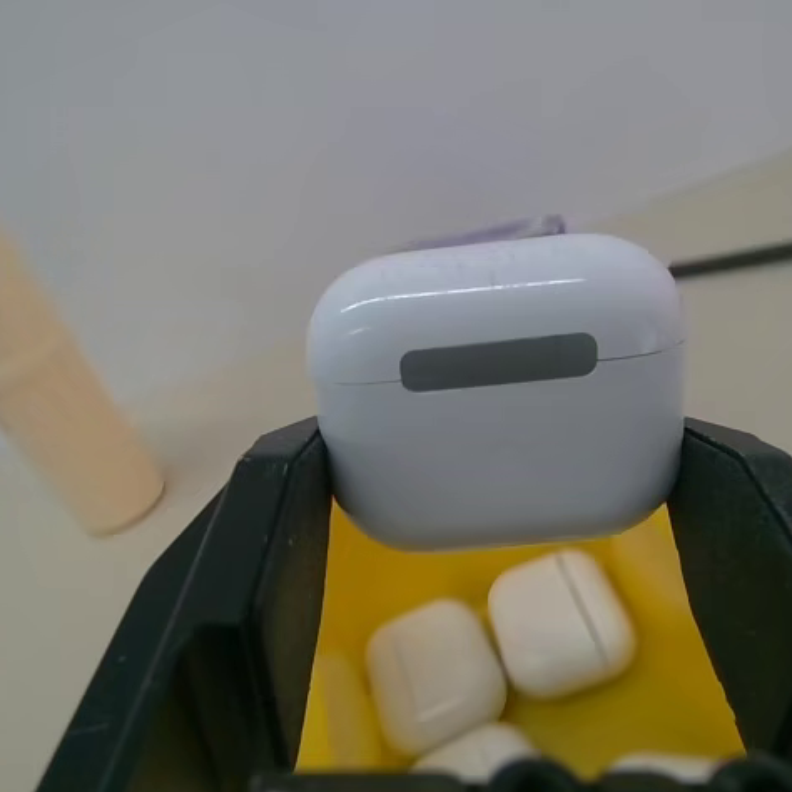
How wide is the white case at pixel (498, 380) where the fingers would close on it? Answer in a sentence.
It's about 1.8 inches across.

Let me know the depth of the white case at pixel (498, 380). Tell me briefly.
About 3.3 inches.

